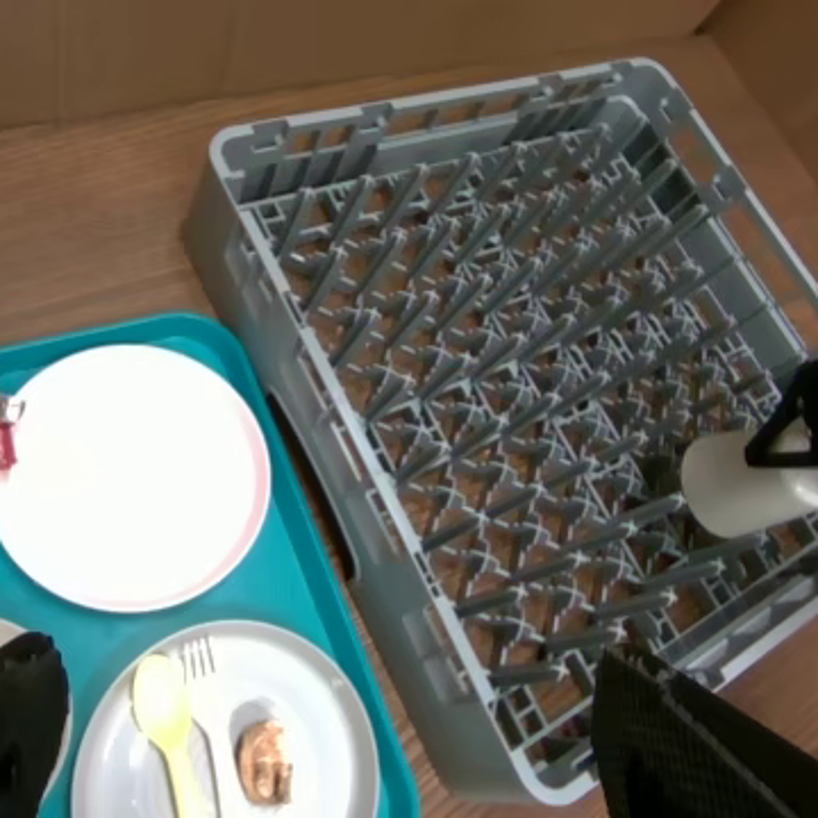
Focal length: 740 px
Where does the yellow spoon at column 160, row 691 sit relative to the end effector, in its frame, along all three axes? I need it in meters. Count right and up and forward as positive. (-0.106, -0.283, +0.260)
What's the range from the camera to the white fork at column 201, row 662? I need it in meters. 0.473
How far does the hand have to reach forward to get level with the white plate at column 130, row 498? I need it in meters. 0.355
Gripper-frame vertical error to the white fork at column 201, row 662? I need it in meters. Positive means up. -0.281
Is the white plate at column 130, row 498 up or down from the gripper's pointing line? down
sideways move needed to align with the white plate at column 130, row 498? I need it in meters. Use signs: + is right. -0.137
